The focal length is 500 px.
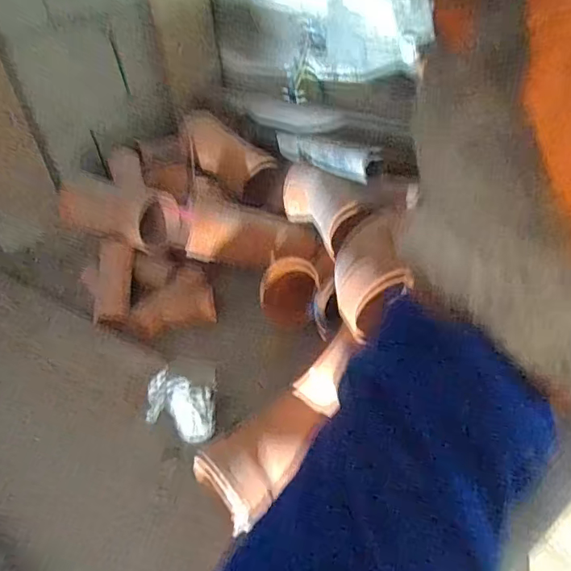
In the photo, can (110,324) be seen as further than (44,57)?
No

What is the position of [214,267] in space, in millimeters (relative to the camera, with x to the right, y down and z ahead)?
(-133, -34, 932)

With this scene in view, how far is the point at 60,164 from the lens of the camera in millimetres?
1137

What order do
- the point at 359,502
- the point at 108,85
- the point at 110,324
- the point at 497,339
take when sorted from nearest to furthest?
the point at 497,339
the point at 359,502
the point at 110,324
the point at 108,85

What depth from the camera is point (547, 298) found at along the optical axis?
0.463 ft

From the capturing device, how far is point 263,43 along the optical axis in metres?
1.197

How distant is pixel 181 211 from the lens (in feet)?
3.379

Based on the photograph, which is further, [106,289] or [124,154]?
[124,154]

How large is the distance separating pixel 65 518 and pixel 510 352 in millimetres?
821

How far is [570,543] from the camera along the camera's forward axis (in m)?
0.592

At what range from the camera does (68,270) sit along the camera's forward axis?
1.179 metres

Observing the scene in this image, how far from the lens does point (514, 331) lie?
0.140 meters

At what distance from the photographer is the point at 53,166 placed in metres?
1.130

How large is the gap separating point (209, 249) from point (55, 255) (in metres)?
0.448

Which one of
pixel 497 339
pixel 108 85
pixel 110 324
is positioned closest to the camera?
pixel 497 339

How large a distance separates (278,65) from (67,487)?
0.993 m

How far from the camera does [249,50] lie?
123.5cm

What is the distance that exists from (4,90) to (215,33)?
516mm

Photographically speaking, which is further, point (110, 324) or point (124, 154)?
point (124, 154)

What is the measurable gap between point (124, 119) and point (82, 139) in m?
0.121

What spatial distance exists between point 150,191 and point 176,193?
0.071 meters

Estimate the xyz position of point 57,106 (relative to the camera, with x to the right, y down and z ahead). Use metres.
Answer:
(-0.502, -0.395, 1.102)

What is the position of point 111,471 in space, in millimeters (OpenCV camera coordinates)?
(-282, 302, 813)
